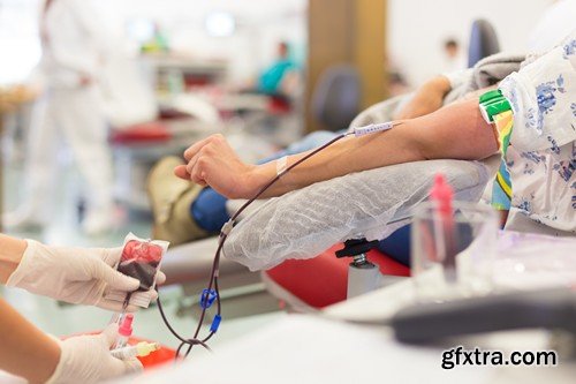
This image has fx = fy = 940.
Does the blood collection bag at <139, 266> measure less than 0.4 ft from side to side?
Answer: yes
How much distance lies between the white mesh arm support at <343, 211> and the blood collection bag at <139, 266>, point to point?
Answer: 1.0 ft
